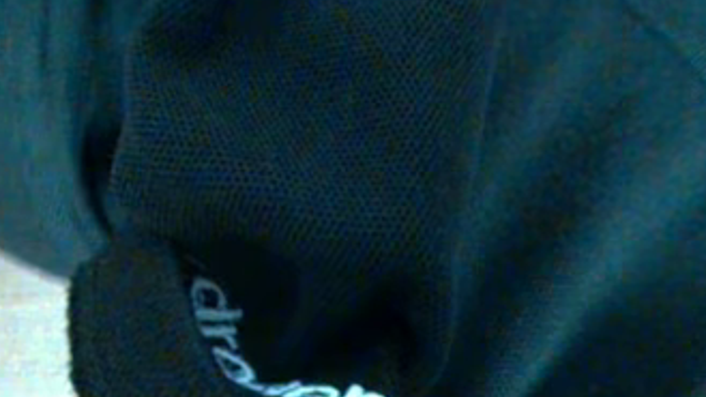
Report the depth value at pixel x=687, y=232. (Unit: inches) Roughly 7 inches
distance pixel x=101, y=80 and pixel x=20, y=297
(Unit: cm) Roughly 9 centimetres
